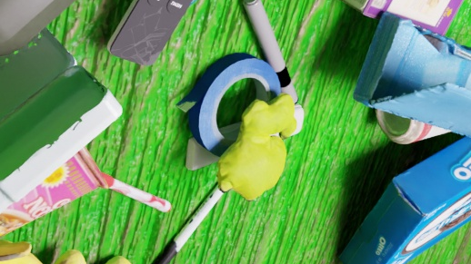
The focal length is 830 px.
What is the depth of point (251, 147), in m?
0.72
